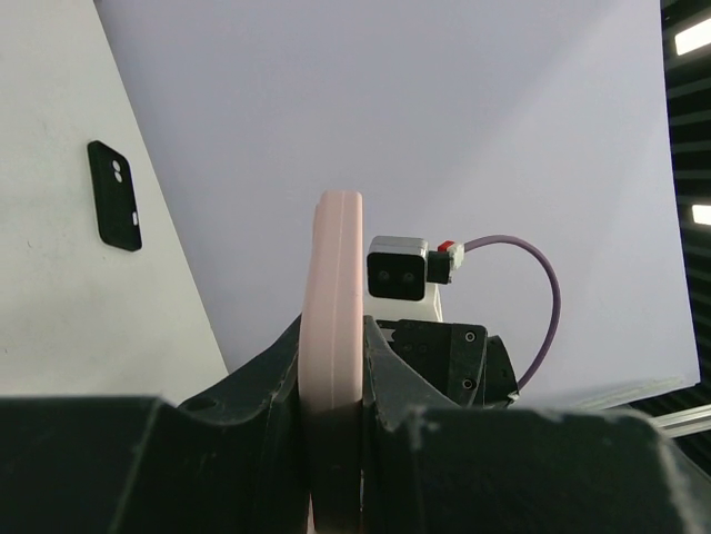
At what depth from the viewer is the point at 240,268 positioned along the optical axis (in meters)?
0.83

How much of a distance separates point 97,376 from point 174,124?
0.48m

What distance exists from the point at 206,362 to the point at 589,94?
2.708 ft

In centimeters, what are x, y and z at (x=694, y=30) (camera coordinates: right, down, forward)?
(165.3, -116.6, 209.6)

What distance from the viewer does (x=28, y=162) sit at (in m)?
0.47

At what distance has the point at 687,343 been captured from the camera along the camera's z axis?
887 millimetres

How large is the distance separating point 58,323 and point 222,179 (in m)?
0.41

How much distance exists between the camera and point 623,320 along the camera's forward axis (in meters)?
0.88

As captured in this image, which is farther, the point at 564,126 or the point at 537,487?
the point at 564,126

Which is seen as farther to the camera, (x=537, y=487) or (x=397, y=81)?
(x=397, y=81)

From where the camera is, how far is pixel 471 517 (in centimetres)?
2.9

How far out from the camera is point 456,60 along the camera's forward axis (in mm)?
759

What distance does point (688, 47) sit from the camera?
7.128 feet

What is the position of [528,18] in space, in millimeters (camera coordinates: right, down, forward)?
(303, -438, 748)

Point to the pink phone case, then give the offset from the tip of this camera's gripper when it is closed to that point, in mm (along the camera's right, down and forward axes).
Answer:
[334,278], offset (1, -16, -47)

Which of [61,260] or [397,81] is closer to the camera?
[61,260]

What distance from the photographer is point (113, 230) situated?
1.921 feet

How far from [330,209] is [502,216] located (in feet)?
2.51
